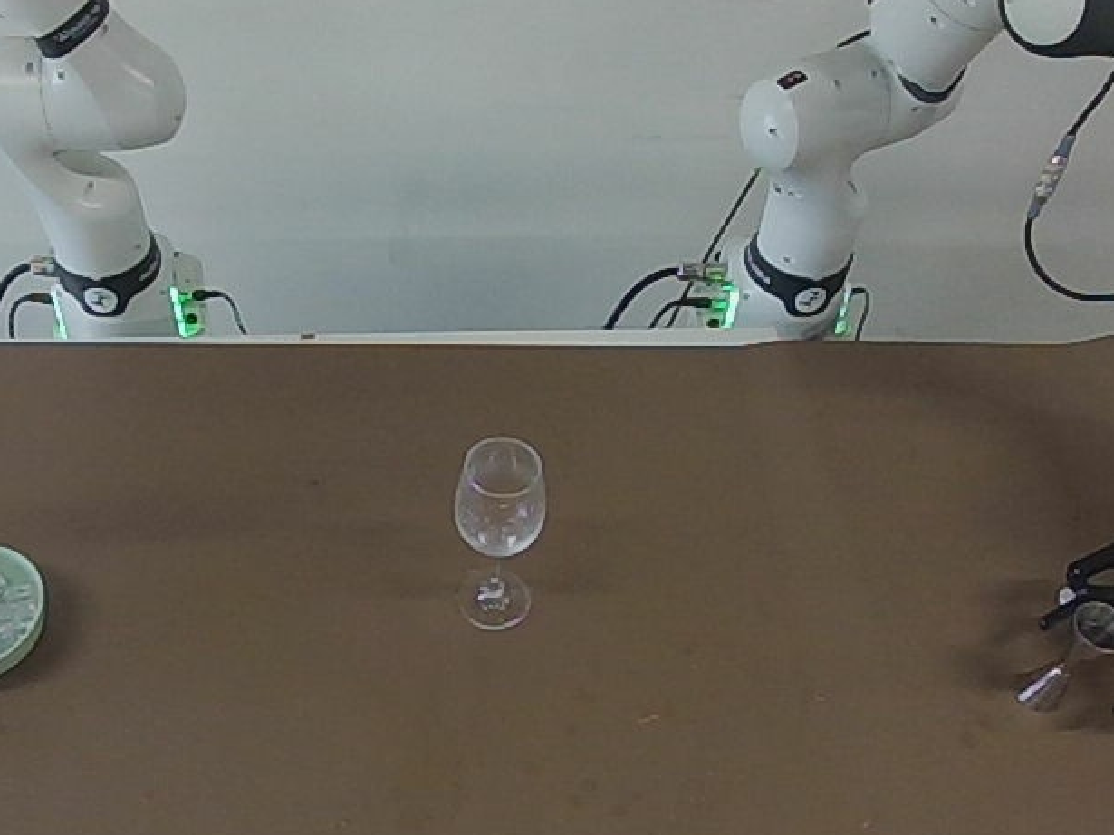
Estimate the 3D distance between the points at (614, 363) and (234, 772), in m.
0.617
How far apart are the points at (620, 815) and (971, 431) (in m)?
0.595
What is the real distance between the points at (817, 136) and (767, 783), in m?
0.636
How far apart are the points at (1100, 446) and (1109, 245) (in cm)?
101.5
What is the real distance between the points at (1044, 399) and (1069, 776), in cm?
46.1
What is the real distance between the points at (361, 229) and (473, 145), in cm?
23.8
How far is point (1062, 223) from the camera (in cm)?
192.3
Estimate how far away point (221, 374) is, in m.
1.218
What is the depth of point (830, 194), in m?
1.180
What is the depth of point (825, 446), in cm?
116.4
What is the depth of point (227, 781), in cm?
93.9
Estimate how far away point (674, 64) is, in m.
1.647
